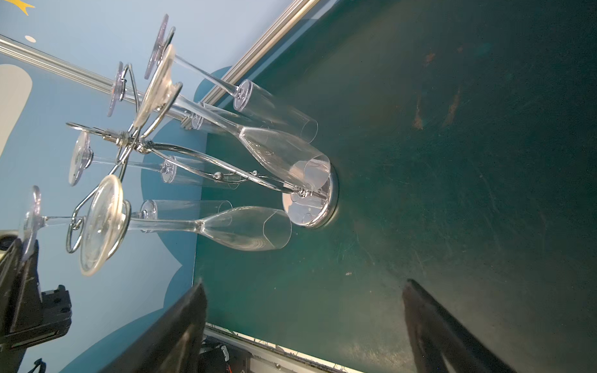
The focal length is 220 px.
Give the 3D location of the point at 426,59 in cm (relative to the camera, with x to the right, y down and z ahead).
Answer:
(21.0, -19.6, 34.1)

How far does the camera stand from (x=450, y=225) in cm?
29.2

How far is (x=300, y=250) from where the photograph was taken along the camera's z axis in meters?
0.467

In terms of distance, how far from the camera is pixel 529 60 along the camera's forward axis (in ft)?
0.839

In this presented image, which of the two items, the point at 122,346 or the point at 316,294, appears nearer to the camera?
the point at 316,294

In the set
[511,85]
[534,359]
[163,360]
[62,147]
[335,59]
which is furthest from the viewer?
[62,147]

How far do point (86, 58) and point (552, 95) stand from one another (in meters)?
1.078

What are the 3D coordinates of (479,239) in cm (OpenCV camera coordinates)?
(22.1, 6.0, 27.1)

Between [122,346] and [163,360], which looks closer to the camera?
[163,360]

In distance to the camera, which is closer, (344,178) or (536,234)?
(536,234)

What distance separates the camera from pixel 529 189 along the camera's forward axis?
0.245 m

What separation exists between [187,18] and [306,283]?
0.683m

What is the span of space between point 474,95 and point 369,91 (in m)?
0.166

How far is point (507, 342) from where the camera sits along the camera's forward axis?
248 millimetres

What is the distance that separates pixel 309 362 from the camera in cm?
41.3

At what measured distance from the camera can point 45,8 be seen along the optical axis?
513mm

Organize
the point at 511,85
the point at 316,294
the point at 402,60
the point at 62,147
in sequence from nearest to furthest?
the point at 511,85, the point at 402,60, the point at 316,294, the point at 62,147

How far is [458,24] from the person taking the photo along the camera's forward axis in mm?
315

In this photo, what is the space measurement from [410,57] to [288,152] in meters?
0.283

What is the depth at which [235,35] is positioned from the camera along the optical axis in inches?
23.59

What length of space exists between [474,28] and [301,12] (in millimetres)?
370

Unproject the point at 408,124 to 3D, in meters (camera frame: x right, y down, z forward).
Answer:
(0.179, -0.096, 0.347)

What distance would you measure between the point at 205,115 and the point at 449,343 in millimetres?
226
